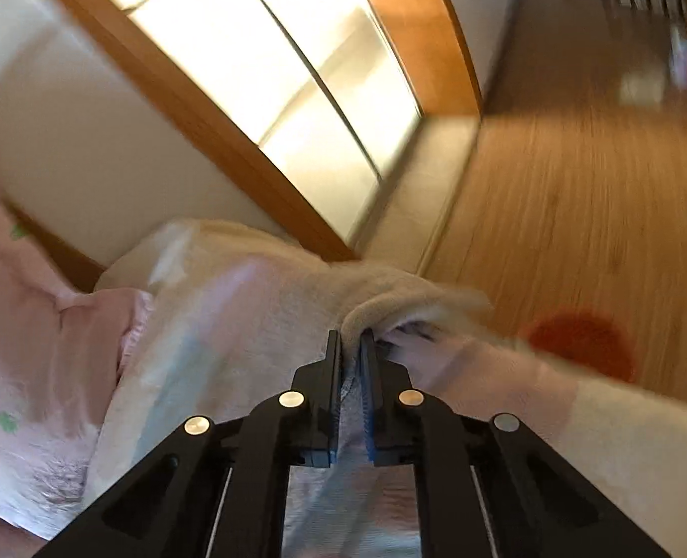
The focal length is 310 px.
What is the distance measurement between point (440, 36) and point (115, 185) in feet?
4.06

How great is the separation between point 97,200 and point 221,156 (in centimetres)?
23.0

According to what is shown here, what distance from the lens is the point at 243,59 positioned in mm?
581

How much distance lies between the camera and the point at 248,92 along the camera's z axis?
631 millimetres

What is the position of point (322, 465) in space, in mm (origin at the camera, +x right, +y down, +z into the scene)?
(-5, 47, 68)

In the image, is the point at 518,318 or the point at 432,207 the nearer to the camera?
the point at 518,318

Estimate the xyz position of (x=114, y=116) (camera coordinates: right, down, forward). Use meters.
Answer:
(-0.324, -0.224, 0.298)

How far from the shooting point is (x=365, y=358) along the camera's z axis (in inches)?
3.88

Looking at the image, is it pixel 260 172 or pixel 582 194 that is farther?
pixel 582 194

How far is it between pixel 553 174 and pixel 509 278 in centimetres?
46.5

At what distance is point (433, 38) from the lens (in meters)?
0.93

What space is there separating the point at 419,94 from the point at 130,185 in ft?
4.38

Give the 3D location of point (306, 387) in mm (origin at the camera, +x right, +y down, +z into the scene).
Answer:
(-11, 32, 88)

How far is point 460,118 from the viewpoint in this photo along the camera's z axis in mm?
1246

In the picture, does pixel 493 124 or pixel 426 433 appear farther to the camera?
pixel 493 124

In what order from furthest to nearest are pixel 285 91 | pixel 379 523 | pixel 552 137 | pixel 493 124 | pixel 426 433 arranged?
pixel 493 124 → pixel 552 137 → pixel 285 91 → pixel 379 523 → pixel 426 433

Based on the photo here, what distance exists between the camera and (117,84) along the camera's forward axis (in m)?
0.29

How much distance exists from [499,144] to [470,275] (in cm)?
62.3

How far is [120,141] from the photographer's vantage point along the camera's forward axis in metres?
0.32

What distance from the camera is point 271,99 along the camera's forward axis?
689 mm

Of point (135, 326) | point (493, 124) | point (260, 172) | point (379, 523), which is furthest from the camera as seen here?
point (493, 124)

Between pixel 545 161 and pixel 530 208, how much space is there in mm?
251

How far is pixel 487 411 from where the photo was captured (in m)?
0.10
